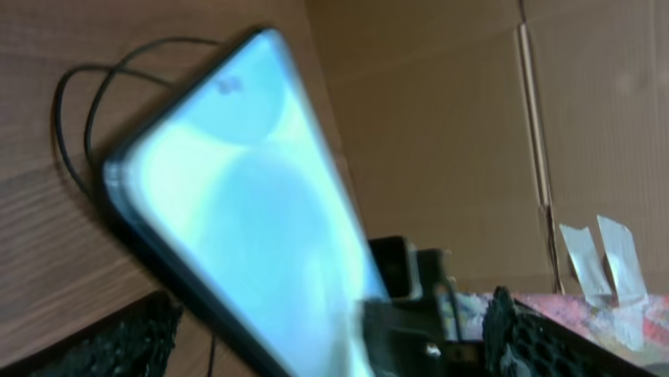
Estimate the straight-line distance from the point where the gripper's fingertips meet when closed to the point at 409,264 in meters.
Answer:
0.141

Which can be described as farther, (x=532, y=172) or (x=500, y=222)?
(x=500, y=222)

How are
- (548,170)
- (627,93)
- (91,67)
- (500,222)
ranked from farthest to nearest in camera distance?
(500,222) → (548,170) → (627,93) → (91,67)

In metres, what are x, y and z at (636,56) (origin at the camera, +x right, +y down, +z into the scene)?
(0.538, -0.238, 0.602)

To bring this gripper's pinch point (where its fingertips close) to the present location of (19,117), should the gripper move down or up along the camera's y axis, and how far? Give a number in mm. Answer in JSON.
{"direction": "up", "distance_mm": 99}

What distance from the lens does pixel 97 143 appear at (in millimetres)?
361

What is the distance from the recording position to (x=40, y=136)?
12.53 inches

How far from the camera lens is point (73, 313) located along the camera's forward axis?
32.2 centimetres

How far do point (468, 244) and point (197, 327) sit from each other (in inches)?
25.48

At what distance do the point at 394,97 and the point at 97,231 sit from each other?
64.9 centimetres

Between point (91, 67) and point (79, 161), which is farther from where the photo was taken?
point (91, 67)

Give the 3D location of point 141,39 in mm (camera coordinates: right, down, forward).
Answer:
(-245, -189, 425)

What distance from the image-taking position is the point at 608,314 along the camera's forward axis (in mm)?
752

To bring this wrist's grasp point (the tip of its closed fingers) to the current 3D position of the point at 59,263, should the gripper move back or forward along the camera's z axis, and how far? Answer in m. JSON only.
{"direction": "forward", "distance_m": 0.222}

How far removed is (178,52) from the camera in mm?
472

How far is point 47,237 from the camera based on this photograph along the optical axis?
312mm

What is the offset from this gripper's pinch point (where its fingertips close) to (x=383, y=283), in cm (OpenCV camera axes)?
(3.2, 2.8, 12.9)

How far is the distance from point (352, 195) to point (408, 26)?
42.2 cm

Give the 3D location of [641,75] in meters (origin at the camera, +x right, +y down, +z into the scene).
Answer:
(0.552, -0.204, 0.607)

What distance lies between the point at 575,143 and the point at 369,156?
44.2cm

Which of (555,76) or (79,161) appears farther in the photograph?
(555,76)

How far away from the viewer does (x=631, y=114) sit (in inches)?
24.75

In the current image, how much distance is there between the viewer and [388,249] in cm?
23.4

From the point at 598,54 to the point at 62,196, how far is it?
849mm

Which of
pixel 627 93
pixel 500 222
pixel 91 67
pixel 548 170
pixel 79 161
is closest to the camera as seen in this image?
pixel 79 161

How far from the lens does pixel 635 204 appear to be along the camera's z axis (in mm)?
669

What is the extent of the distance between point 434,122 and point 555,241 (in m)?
0.379
